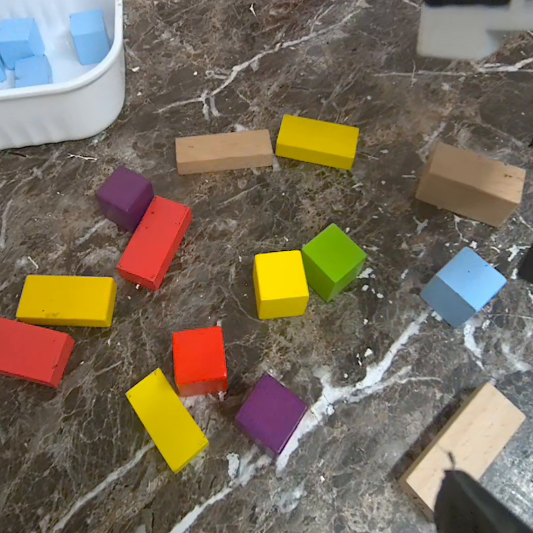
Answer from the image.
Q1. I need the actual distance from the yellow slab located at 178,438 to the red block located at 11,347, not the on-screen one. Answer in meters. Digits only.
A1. 0.117

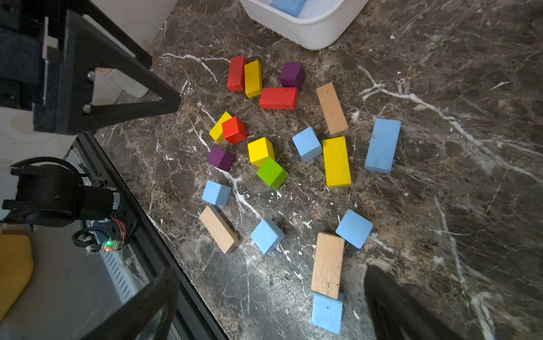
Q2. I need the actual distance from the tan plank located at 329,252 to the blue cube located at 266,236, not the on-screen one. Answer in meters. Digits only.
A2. 0.078

